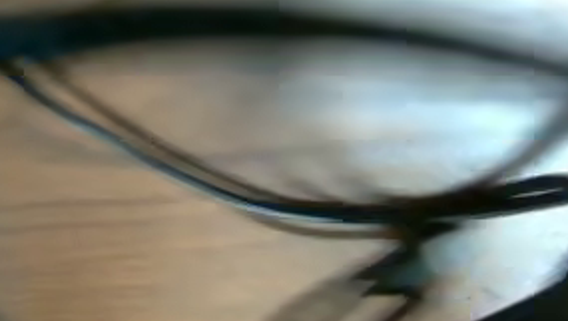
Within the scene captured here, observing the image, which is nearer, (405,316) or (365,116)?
(365,116)

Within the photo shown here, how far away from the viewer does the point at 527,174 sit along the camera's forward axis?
20.1 centimetres

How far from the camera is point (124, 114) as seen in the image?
0.212 m

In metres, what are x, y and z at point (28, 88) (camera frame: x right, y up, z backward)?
(-0.087, 0.025, -0.211)

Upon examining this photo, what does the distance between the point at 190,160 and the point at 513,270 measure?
111 mm

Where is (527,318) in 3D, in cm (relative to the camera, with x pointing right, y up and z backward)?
(8.0, -5.3, -23.8)

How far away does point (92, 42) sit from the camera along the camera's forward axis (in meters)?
0.194

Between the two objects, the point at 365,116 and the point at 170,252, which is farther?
the point at 170,252

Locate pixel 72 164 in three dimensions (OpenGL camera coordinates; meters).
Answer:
(-0.079, -0.001, -0.233)

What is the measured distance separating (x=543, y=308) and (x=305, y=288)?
0.079 meters

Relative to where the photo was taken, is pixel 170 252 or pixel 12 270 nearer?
pixel 170 252

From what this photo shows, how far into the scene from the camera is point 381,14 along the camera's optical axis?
0.572ft

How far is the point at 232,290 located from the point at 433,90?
122 mm

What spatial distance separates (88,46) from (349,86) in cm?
8.0

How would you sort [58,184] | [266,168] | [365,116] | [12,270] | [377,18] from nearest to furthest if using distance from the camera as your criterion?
[377,18] < [365,116] < [266,168] < [58,184] < [12,270]

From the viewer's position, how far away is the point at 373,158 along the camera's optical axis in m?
0.207

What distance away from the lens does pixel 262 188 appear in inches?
8.78

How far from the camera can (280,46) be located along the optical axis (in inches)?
7.28

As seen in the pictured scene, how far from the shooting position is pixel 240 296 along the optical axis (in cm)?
26.7

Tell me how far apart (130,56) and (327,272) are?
0.357ft

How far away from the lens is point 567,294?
0.749ft

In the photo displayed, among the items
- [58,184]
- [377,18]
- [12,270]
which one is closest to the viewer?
[377,18]
